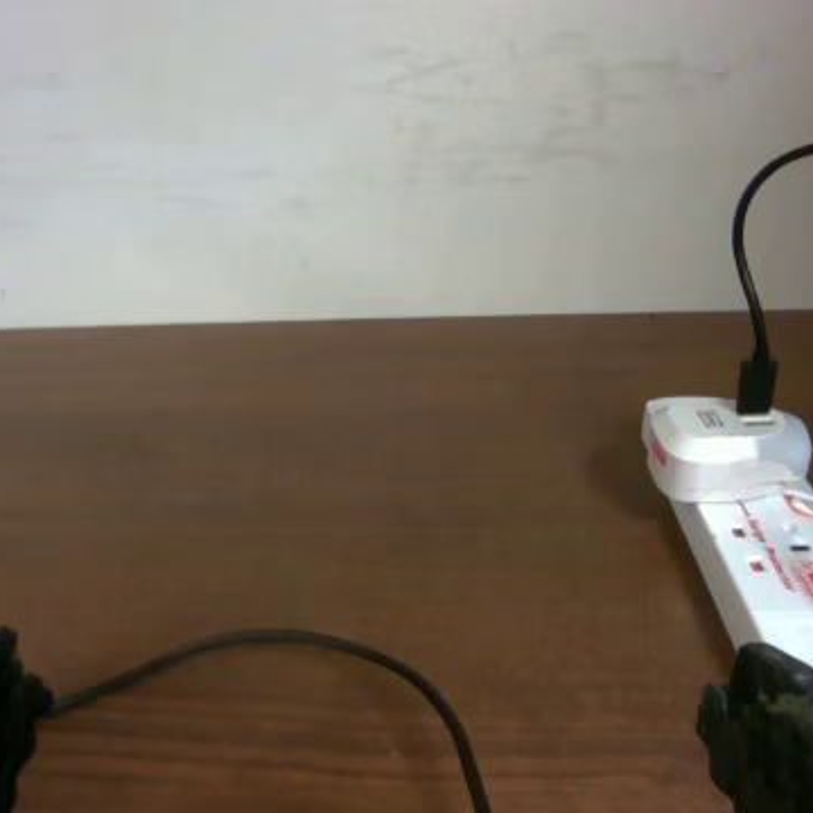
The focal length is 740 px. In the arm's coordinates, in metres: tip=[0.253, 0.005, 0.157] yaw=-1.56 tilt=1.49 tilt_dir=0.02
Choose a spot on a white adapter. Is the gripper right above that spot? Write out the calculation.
White adapter: pixel (796, 586)
Where the gripper would land: below the image
Error right in the image ≈ 0.163 m
Error up in the image ≈ 0.161 m
Image right, in the arm's axes = (cos(yaw), sin(yaw)) = (cos(-1.56), sin(-1.56)) = (0.011, -1.000)
Image up, in the arm's axes = (-sin(yaw), cos(yaw)) = (1.000, 0.011)
Move = error right · image right + error up · image up = 0.163 · (0.011, -1.000) + 0.161 · (1.000, 0.011) = (0.163, -0.161) m
Goal = tip + move = (0.253, 0.005) + (0.163, -0.161) = (0.416, -0.156) m
Length of the move = √(0.163² + (-0.161)²) = 0.229 m
Lined up (within 0.02 m)? 0.229 ≥ 0.02, so no
